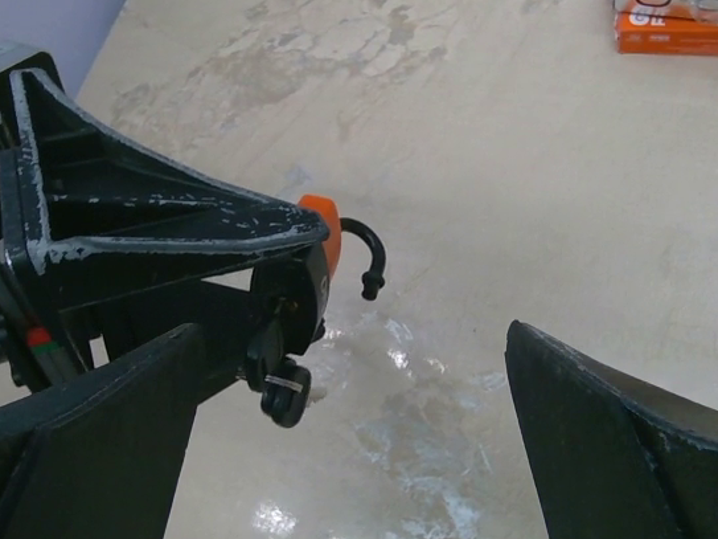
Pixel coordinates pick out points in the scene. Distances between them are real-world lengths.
spatial distance the spot at pixel <562, 199> to the spot at pixel <403, 362>:
168 mm.
spatial distance the spot at pixel <24, 392> to the spot at pixel <414, 96>:
469 mm.
spatial distance the spot at pixel <311, 43> to the spot at pixel <647, 429>:
524 mm.
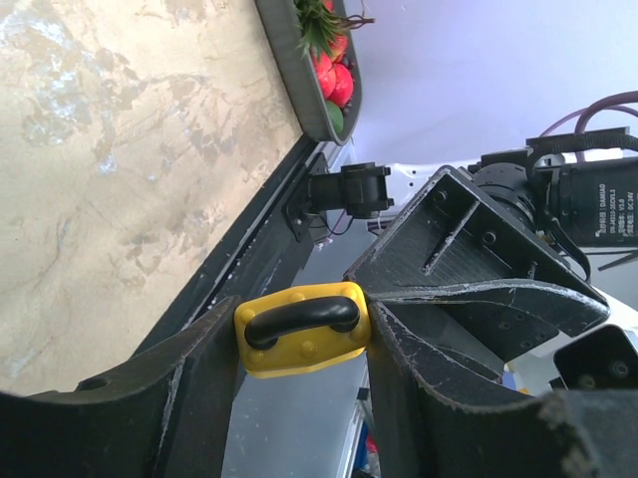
spatial distance the spot at pixel <26, 193> to the spot at pixel <116, 115>:
106 mm.
spatial distance the spot at pixel <181, 375> to the spot at pixel <71, 98>:
307 mm.
spatial distance the spot at pixel <260, 384> to the spot at pixel <22, 362>:
299 mm.
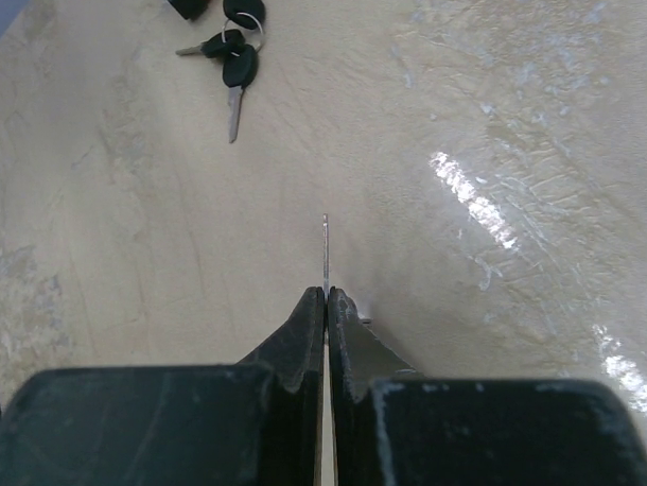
spatial distance the spot at pixel <319, 212> to the spot at pixel <453, 223>:
61 mm.
spatial distance the spot at pixel <455, 243> to the spot at pixel <171, 73>:
206 mm.
spatial distance the spot at pixel <544, 64> to the spot at pixel <300, 161>:
111 mm.
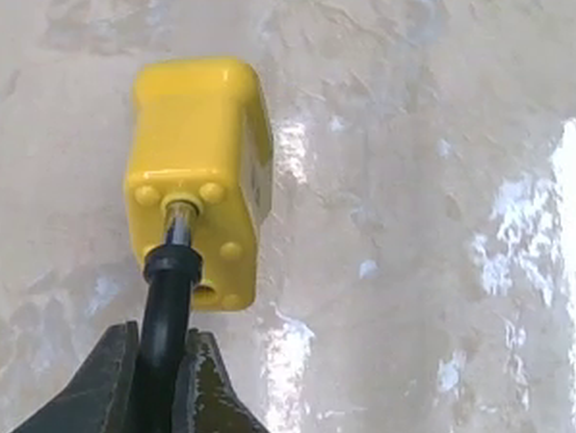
spatial distance the spot at pixel <571, 405> to the spot at pixel <374, 412>:
81 mm.
spatial distance the spot at pixel <307, 393> to the spot at pixel <56, 412>:
258 mm.
spatial distance the spot at pixel <461, 201> to the spot at pixel <407, 189>:
25 mm.
